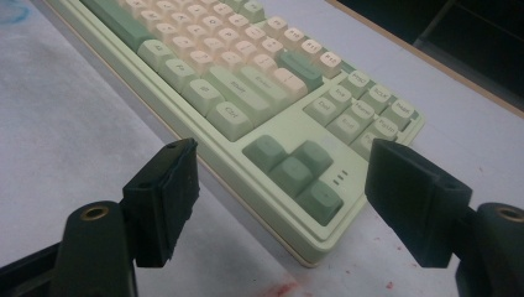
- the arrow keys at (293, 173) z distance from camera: 14 cm
